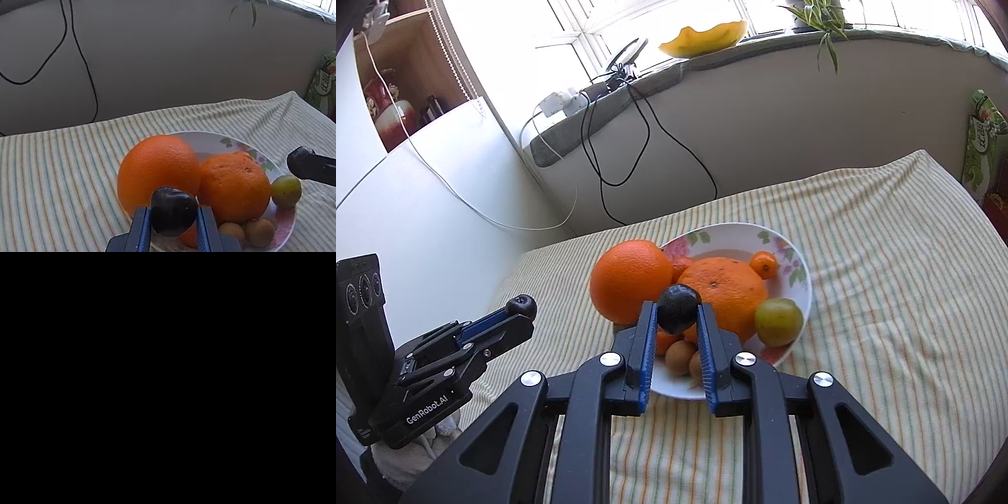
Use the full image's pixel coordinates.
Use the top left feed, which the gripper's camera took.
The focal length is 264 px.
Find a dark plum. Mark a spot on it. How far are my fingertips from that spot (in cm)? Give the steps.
Where the fingertips would meet: at (173, 215), depth ≈ 13.1 cm
Dark plum: at (172, 211), depth ≈ 11.4 cm
Forward = object depth - fingertip depth = 11.4 - 13.1 = -1.7 cm
Right of the fingertips ≈ 0.0 cm
Down from the fingertips ≈ -0.6 cm
Distance = sqrt(forward^2 + right^2 + down^2) = sqrt((-1.7)^2 + 0.0^2 + (-0.6)^2) = 1.8 cm
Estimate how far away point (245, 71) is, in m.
0.695
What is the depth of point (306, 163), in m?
0.163
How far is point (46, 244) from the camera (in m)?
0.210
